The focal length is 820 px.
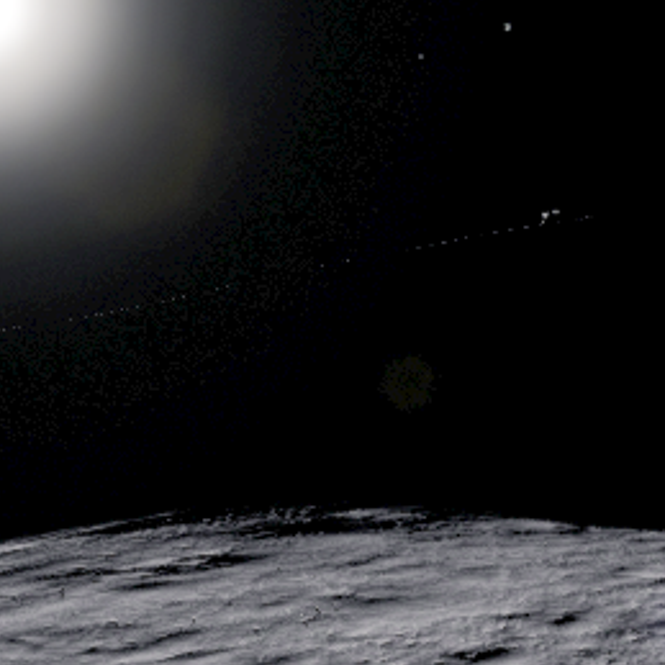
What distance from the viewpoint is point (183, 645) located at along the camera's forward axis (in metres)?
9.54

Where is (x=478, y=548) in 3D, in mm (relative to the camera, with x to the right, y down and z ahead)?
(2418, 3685, 13174)

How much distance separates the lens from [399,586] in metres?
11.1

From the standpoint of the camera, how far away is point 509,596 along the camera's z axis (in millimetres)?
9888

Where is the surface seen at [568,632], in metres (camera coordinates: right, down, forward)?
(2.45, 3.21, 7.98)

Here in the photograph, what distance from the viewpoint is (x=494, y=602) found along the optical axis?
971cm

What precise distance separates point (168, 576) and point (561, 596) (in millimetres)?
6583

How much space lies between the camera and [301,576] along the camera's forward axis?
12377 millimetres

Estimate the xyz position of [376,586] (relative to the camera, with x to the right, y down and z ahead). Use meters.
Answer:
(0.60, 3.64, 11.23)

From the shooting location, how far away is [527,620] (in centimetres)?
866

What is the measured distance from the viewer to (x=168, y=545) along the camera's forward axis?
1649cm

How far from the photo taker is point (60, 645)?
10168 mm

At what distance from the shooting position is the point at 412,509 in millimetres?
17251
